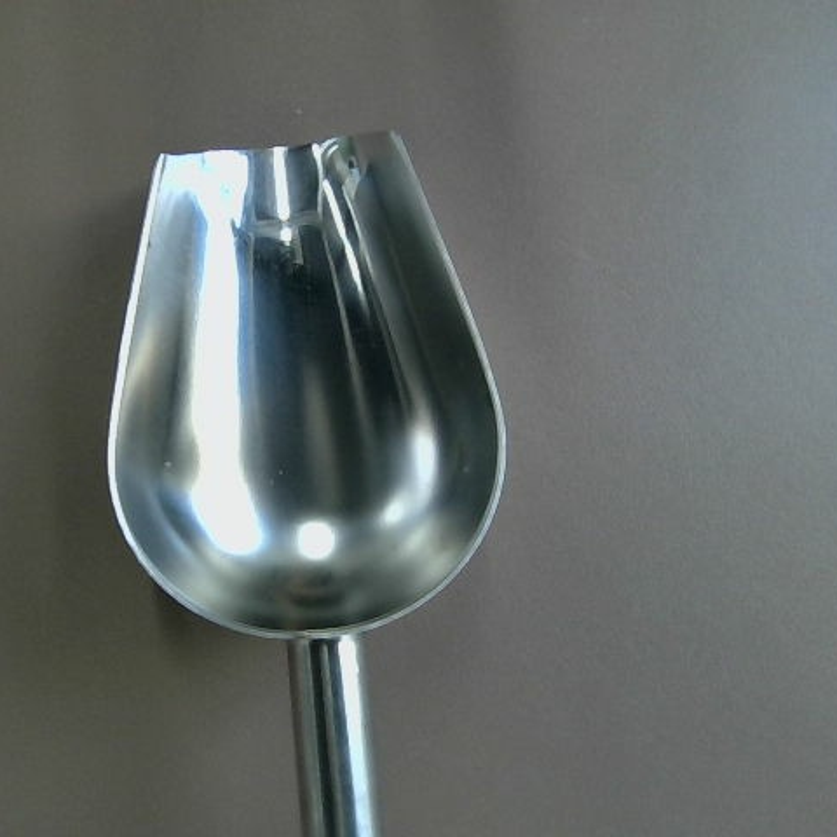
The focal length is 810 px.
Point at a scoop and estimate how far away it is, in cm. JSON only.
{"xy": [293, 309], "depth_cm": 22.9}
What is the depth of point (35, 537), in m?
0.24
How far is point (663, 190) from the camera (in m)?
0.25
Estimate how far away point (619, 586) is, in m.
0.23
